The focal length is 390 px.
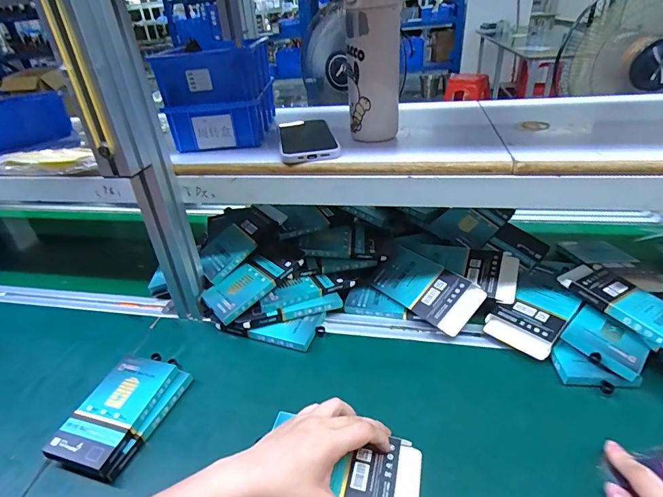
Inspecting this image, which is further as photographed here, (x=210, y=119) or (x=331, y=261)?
(x=331, y=261)

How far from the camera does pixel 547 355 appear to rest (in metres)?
0.482

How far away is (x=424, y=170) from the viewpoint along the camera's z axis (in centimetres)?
45.3

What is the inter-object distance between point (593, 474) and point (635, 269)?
329 millimetres

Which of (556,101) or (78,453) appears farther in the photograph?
(556,101)

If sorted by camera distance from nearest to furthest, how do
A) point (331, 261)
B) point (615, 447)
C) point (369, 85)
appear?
point (615, 447), point (369, 85), point (331, 261)

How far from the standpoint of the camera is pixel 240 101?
1.617 ft

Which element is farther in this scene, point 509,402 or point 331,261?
point 331,261

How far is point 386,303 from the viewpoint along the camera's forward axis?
1.884ft

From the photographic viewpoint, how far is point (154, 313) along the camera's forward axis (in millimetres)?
608

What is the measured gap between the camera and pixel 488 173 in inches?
17.72

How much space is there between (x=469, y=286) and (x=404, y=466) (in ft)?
0.811

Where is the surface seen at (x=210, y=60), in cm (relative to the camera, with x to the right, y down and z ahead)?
(-15.0, -23.3, 47.9)

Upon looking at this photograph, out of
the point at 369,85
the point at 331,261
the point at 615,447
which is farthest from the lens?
the point at 331,261

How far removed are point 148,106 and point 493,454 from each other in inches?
20.88

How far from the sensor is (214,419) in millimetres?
458

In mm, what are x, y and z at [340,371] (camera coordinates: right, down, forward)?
(10, 153, 492)

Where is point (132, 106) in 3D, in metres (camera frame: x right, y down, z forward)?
(-0.219, -0.157, 0.421)

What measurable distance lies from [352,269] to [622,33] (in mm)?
1077

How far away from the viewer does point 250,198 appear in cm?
52.2

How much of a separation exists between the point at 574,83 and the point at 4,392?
1.361m

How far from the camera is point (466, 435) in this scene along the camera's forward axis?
0.417 meters

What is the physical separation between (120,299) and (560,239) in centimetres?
76.9
